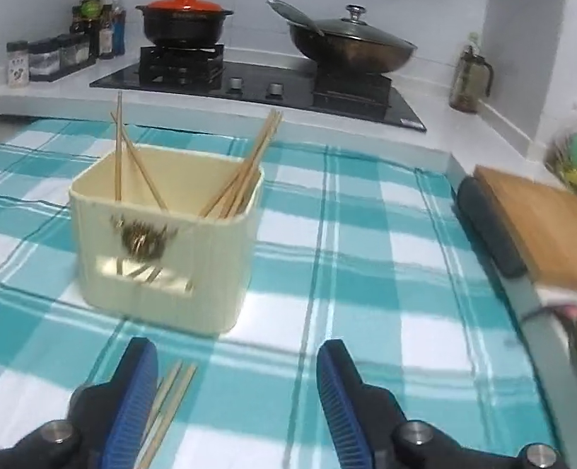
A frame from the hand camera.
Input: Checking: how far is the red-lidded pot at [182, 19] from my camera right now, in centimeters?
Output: Around 91.5 cm.
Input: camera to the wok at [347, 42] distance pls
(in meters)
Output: That's 0.867 m.
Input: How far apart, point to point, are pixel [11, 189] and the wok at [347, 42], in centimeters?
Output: 71.7 cm or so.
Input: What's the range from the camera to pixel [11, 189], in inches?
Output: Depth: 21.8 in.
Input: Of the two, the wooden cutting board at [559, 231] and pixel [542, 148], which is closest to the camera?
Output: It's the wooden cutting board at [559, 231].
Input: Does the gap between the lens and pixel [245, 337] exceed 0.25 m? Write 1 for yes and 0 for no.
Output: 1
